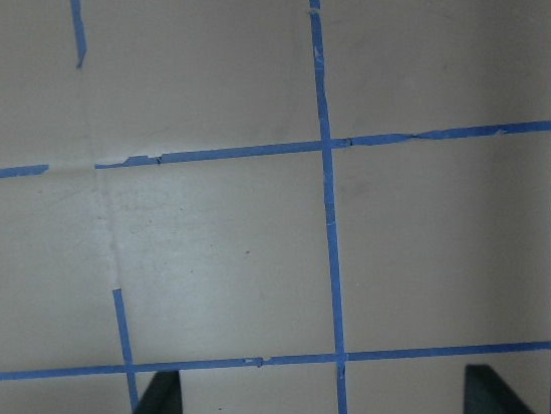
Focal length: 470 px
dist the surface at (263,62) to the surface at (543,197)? ~12.7 in
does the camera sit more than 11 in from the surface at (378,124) yes
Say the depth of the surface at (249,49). ~18.9 in
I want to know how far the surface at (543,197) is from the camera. ~19.0 in
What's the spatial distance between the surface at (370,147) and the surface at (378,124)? ~1.0 in
